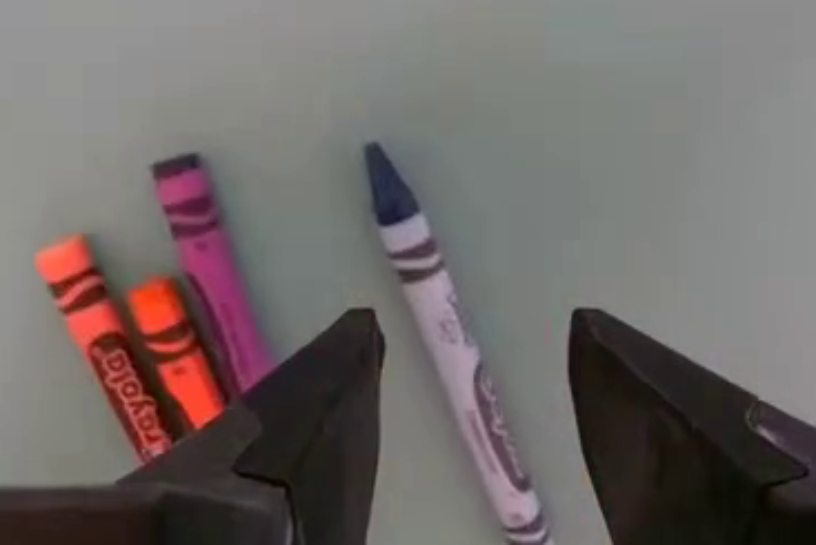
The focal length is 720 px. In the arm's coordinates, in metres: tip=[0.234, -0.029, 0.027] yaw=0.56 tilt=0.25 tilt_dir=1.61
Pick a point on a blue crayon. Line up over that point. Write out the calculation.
Blue crayon: pixel (450, 359)
Going straight down, the gripper lands at: (455, 318)
Gap right in the picture ≈ 0.000 m
Gap up in the picture ≈ -0.007 m
Picture right, in the arm's axes = (cos(yaw), sin(yaw)) = (cos(0.56), sin(0.56)) = (0.847, 0.531)
Picture up, in the arm's axes = (-sin(yaw), cos(yaw)) = (-0.531, 0.847)
Move = gap right · picture right + gap up · picture up = 0.000 · (0.847, 0.531) + (-0.007) · (-0.531, 0.847) = (0.004, -0.006) m
New position = tip + move = (0.234, -0.029) + (0.004, -0.006) = (0.238, -0.035) m
Distance to move = √(0.004² + (-0.006)²) = 0.007 m
Lined up to begin with (within 0.02 m)? 0.007 < 0.02, so yes
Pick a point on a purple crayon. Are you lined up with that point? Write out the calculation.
Purple crayon: pixel (207, 265)
Going straight down, the gripper lands at: (455, 318)
Gap right in the picture ≈ -0.041 m
Gap up in the picture ≈ 0.010 m
Picture right, in the arm's axes = (cos(yaw), sin(yaw)) = (cos(0.56), sin(0.56)) = (0.847, 0.531)
Picture up, in the arm's axes = (-sin(yaw), cos(yaw)) = (-0.531, 0.847)
Move = gap right · picture right + gap up · picture up = -0.041 · (0.847, 0.531) + 0.010 · (-0.531, 0.847) = (-0.040, -0.013) m
New position = tip + move = (0.234, -0.029) + (-0.040, -0.013) = (0.194, -0.042) m
Distance to move = √((-0.040)² + (-0.013)²) = 0.042 m
Lined up (within 0.02 m)? 0.042 ≥ 0.02, so no
